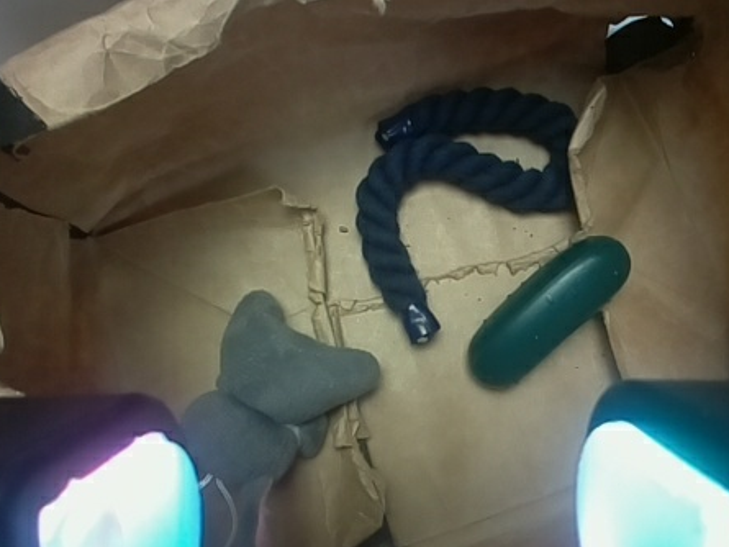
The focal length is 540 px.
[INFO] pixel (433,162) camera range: 8.3 in.
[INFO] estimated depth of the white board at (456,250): No white board in view.
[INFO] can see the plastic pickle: Yes.
